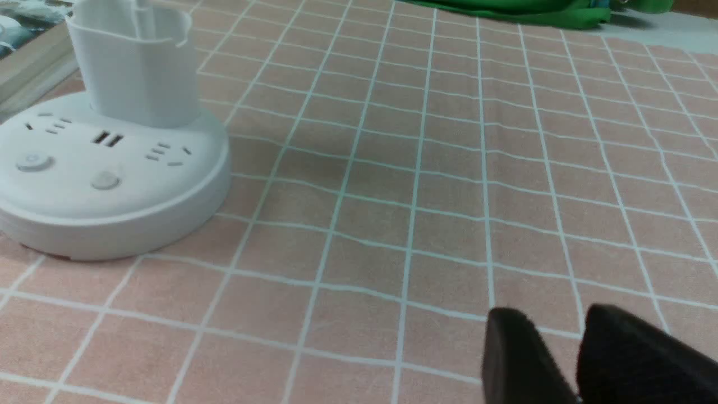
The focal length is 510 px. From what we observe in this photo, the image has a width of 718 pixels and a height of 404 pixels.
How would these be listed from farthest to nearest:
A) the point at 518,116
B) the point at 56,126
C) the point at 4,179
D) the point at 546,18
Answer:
the point at 546,18 > the point at 518,116 > the point at 56,126 > the point at 4,179

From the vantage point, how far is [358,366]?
0.783ft

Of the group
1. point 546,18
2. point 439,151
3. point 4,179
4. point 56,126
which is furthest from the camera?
point 546,18

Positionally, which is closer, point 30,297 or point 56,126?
point 30,297

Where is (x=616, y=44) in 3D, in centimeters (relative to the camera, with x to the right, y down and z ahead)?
(27.0, -18.3, 55.9)

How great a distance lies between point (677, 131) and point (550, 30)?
0.639 ft

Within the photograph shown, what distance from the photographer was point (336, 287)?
0.891 ft

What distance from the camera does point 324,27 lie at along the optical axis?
50.5cm

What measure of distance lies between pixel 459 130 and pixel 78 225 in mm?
267

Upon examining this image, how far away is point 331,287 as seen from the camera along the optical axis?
0.890 feet

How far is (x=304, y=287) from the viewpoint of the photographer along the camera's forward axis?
269 millimetres

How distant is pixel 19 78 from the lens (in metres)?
0.350

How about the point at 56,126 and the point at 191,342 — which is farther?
the point at 56,126

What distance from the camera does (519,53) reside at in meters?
0.512

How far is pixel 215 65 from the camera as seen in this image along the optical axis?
427 mm

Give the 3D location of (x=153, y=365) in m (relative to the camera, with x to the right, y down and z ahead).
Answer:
(-0.097, 0.069, 0.228)

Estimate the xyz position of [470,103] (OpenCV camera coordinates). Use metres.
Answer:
(0.085, -0.091, 0.428)

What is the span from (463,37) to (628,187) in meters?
0.243

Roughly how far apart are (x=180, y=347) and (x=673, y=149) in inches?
15.42

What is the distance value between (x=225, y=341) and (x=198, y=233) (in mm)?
74

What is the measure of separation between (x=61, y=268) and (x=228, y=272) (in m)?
0.083

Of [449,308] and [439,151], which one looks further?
[439,151]

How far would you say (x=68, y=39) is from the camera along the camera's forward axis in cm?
38.6
